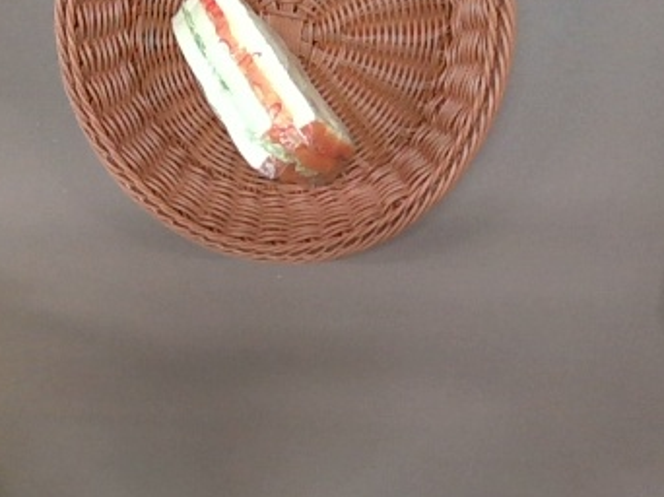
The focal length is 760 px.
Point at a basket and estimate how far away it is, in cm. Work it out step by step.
Position in the image: (414, 74)
Opposite edges: (63, 70), (507, 70)
Apparent size = 507 - 63 = 444 px
Physical size ≈ 28.7 cm
Depth = focal length * physical size / apparent size = 760 * 28.7 / 444 = 49.1 cm
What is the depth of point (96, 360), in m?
0.638
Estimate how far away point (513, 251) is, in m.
0.567
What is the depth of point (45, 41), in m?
0.540
